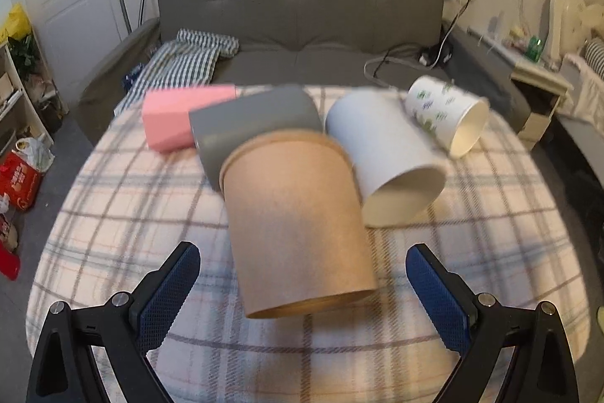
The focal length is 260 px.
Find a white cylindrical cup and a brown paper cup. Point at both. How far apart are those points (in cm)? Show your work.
White cylindrical cup: at (447, 111), depth ≈ 22.2 cm
Brown paper cup: at (298, 238), depth ≈ 11.0 cm
Difference in the image plane ≈ 17.2 cm
Depth difference = 22.2 − 11.0 = 11.2 cm
Total distance = √(difference in the image plane² + depth difference²) = √(17.2² + 11.2²) = 20.5 cm
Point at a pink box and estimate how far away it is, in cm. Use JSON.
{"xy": [165, 109], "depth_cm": 21.3}
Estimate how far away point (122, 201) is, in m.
0.209
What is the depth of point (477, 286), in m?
0.155
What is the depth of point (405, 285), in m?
0.163
